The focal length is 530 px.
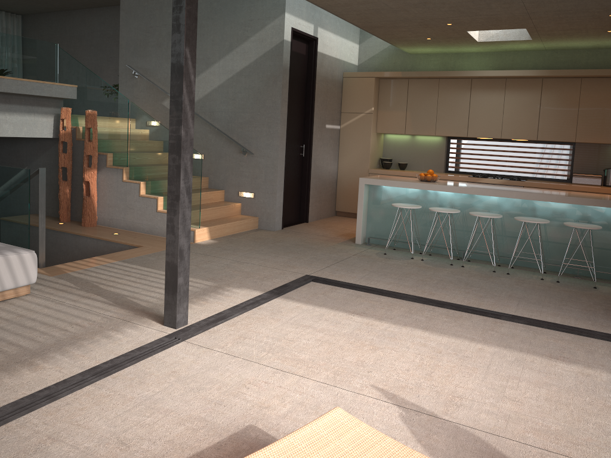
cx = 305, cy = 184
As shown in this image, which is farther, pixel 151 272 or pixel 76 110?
pixel 76 110

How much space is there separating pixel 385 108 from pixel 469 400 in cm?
674

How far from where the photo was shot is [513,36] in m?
7.64

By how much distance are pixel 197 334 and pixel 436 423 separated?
1.77 metres

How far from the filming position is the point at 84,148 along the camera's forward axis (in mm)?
7266

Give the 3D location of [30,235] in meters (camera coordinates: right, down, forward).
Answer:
(-3.85, 0.71, 7.39)

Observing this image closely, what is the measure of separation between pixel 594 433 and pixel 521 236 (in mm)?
3795

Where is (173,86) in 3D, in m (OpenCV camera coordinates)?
(-0.92, -0.68, 3.65)

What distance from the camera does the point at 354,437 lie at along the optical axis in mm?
2075

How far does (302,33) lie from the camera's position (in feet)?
26.0

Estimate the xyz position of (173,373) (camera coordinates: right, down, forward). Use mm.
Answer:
(-784, 1123, 3143)

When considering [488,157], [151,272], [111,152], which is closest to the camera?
[151,272]

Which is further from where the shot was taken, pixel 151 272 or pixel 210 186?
pixel 210 186

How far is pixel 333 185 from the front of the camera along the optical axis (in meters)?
9.38

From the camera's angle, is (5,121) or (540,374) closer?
(540,374)

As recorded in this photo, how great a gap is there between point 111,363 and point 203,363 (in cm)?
54

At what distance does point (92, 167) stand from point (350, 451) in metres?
6.27

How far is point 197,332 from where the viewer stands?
12.3 feet

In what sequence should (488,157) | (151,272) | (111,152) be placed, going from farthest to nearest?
(488,157) > (111,152) > (151,272)

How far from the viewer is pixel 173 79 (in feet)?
12.0

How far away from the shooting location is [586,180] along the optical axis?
792cm

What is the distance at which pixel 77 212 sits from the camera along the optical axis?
772cm

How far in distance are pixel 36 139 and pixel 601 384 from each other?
788cm
